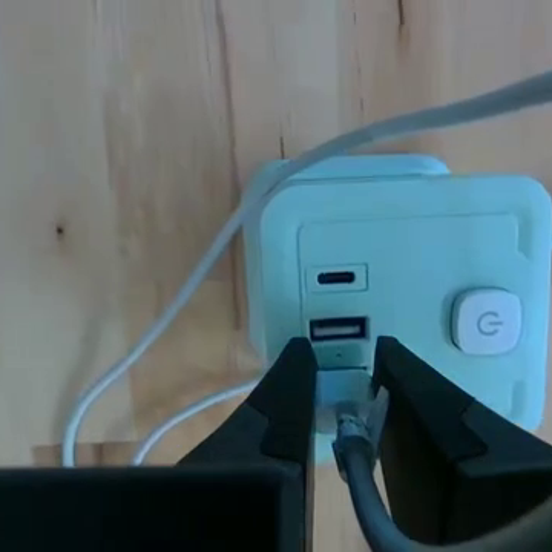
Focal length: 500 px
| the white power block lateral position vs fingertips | Right by 11 millimetres |
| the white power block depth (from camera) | 109 millimetres |
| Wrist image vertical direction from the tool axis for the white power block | Up |
